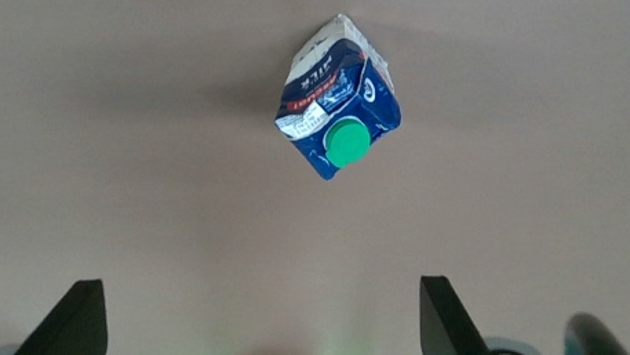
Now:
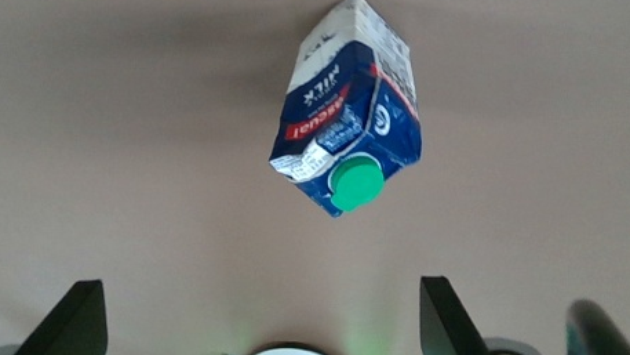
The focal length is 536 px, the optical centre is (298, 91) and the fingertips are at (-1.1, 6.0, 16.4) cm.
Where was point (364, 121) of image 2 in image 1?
[355, 85]
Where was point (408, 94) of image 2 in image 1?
[388, 84]
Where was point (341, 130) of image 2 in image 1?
[337, 90]
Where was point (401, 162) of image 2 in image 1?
[385, 127]
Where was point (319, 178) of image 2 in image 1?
[316, 134]
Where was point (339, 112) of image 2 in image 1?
[335, 79]
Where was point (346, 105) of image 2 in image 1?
[342, 70]
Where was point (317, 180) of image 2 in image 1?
[315, 136]
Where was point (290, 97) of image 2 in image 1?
[288, 86]
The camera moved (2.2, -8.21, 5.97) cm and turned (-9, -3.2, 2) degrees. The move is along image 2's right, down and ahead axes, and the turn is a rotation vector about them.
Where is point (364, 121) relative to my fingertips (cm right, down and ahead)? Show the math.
Match in image 1: (355, 85)
Lens distortion: small
Corrected for the turn = (355, 85) rotated by (9, 3.2, -2) degrees = (385, -3)
Disparity in y = -3 - 121 = -124 px
Pixels from centre = -3 - 91 = -94 px
Depth = (focal length × move down - pixels from centre × move ahead) / disparity = (536 × (-8.21) - (-94) × 5.97) / (-124) = (-4400.56 - (-561.18)) / (-124) = -3839.38 / (-124) = 31.0 cm
Right of the camera = (x - centre x) × depth / focal length = (364 - 298) × 31.0 / 536 = 3.8 cm
Down from the camera = (y - centre y) × depth / focal length = (121 - 91) × 31.0 / 536 = 1.7 cm
Offset = (right, down, depth) - fingertips = (3.8, 1.7, 31.0) - (-1.1, 6.0, 16.4) = (4.9, -4.3, 14.6) cm
Is that point where the fingertips would close? no
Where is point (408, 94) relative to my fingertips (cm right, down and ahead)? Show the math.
Match in image 1: (388, 84)
Lens distortion: small
Corrected for the turn = (388, 84) rotated by (9, 3.2, -2) degrees = (419, -5)
Disparity in y = -5 - 94 = -99 px
Pixels from centre = -5 - 91 = -96 px
Depth = (focal length × move down - pixels from centre × move ahead) / disparity = (536 × (-8.21) - (-96) × 5.97) / (-99) = (-4400.56 - (-573.12)) / (-99) = -3827.44 / (-99) = 38.7 cm
Right of the camera = (x - centre x) × depth / focal length = (408 - 298) × 38.7 / 536 = 7.9 cm
Down from the camera = (y - centre y) × depth / focal length = (94 - 91) × 38.7 / 536 = 0.2 cm
Offset = (right, down, depth) - fingertips = (7.9, 0.2, 38.7) - (-1.1, 6.0, 16.4) = (9.0, -5.8, 22.3) cm
Is that point where the fingertips would close? no
